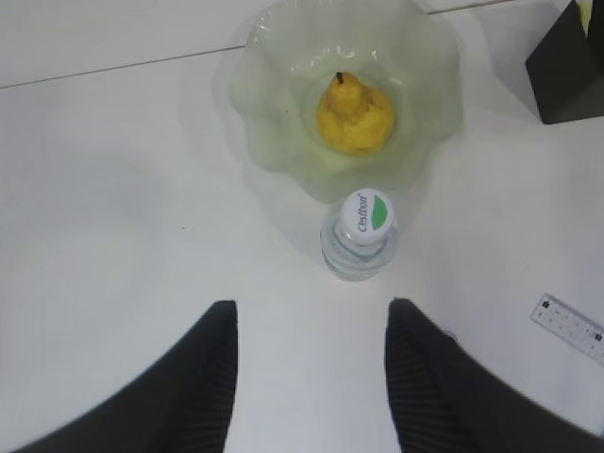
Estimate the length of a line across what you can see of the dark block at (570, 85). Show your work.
Real size ~ 9.3 cm
Edges: (553, 25), (580, 119)
Size in the image = sqrt((580 - 553)**2 + (119 - 25)**2) = 98 px
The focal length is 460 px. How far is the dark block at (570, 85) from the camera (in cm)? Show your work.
Depth = focal length * real size / size in the image = 460 * 9.3 / 98 = 43.7 cm
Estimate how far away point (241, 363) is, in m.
0.44
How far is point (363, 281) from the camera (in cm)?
44.5
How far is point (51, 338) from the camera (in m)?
0.45
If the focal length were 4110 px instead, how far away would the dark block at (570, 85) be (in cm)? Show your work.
Depth = focal length * real size / size in the image = 4110 * 9.3 / 98 = 390.0 cm
